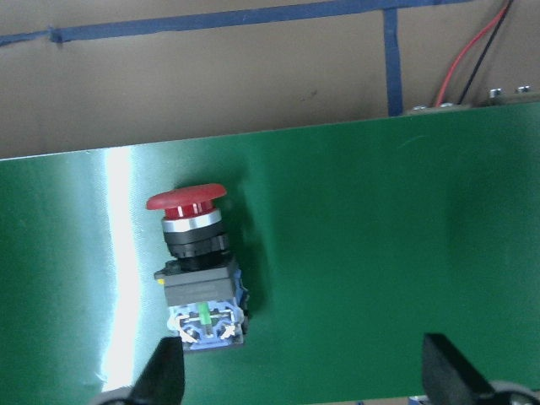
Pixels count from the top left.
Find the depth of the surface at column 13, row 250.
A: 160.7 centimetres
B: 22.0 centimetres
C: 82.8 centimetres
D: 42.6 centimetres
B: 22.0 centimetres

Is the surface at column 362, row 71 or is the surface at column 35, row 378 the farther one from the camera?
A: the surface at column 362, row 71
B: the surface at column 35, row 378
A: the surface at column 362, row 71

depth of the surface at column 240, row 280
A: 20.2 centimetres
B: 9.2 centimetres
A: 20.2 centimetres

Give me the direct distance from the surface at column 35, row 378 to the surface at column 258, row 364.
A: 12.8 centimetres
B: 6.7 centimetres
A: 12.8 centimetres

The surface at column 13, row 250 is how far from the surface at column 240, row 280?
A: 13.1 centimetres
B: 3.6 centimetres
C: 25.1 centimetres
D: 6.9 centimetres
A: 13.1 centimetres

